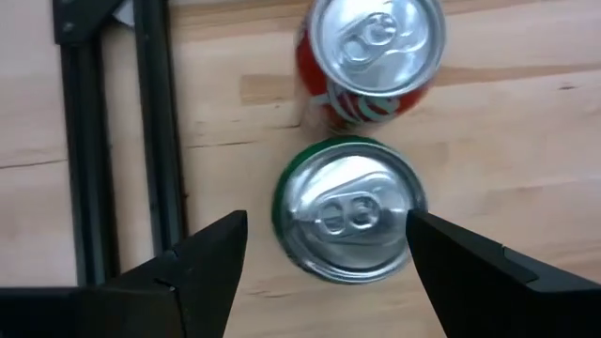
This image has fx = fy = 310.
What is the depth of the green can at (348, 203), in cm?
11.9
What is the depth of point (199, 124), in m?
0.240
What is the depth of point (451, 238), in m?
0.080
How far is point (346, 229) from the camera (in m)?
0.111
